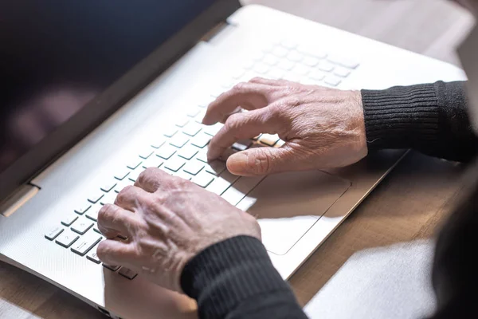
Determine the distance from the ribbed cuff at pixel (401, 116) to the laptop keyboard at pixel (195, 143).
Roughly 18.7 cm.
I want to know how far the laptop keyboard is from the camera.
Roughly 86.4 cm.
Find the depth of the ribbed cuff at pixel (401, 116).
It's about 82.4 cm away.
